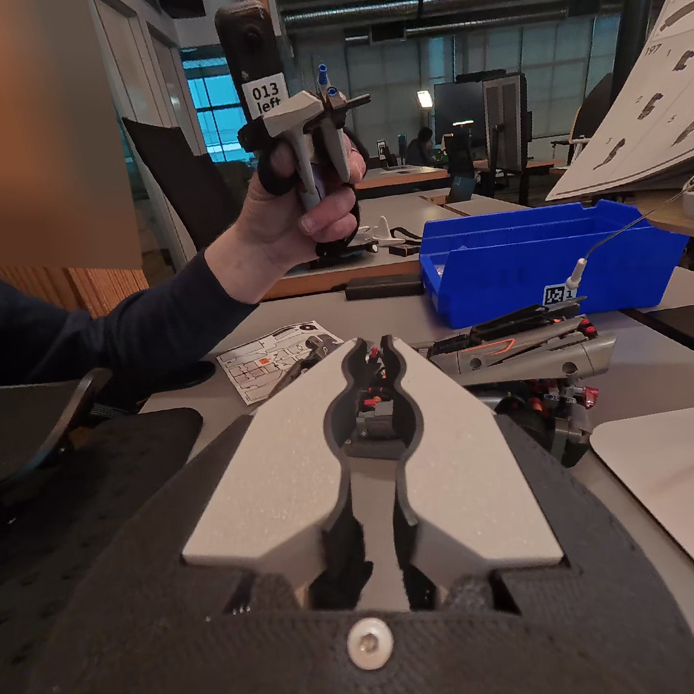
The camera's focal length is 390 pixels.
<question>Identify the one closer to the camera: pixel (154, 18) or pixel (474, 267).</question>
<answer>pixel (474, 267)</answer>
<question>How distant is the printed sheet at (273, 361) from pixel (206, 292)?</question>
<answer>12.1 cm</answer>
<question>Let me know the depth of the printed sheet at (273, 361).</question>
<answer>49.2 cm</answer>
